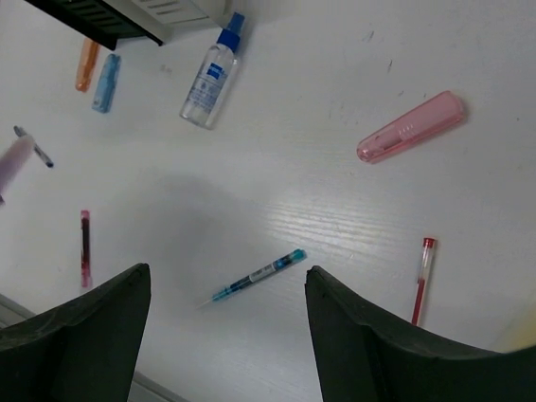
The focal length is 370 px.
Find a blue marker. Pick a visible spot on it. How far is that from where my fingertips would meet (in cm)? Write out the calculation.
Where the fingertips would meet: pixel (226, 272), depth ~ 14.9 cm
Blue marker: pixel (106, 82), depth ~ 53.0 cm
Ahead = object depth - fingertip depth = 53.0 - 14.9 = 38.1 cm
Right of the fingertips ~ -18.8 cm
Down from the fingertips ~ -22.4 cm
Straight-line distance = sqrt(ahead**2 + right**2 + down**2) = sqrt(38.1**2 + (-18.8)**2 + (-22.4)**2) = 48.0 cm
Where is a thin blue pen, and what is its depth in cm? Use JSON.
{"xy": [257, 276], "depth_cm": 37.3}
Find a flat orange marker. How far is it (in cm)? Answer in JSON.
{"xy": [87, 64], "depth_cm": 56.6}
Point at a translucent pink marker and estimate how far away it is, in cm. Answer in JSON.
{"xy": [411, 126], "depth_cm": 30.3}
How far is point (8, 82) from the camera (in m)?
0.721
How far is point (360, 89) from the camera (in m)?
0.340
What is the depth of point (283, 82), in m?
0.385
